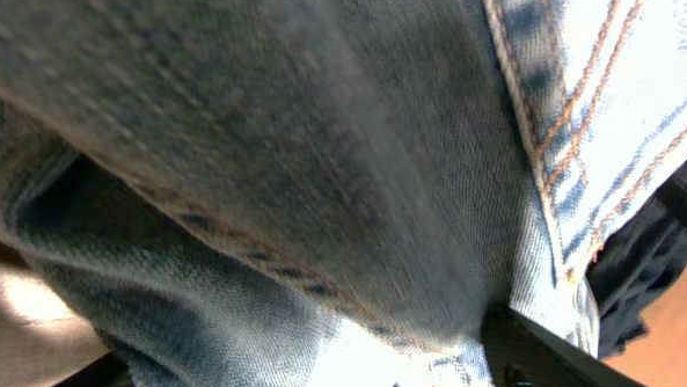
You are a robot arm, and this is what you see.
Checking: how far is the spot at (475, 328) from my camera right now? (in mm)
Answer: 97 millimeters
Quick one: the spot at (545, 343) or the spot at (681, 197), which is farther out from the camera?
Answer: the spot at (681, 197)
The spot at (201, 340) and the spot at (480, 316): distance? (in mm)
Answer: 67 millimeters
Does the spot at (480, 316) sit beyond the 210 millimeters mark from the camera? Reply YES or NO.
Answer: NO
Give the depth of the spot at (459, 327) relative to the camera. (in mm)
Answer: 94 millimeters
What is the true 3D distance from the spot at (459, 327) to the spot at (501, 375)? (in mm)
Answer: 14 millimeters
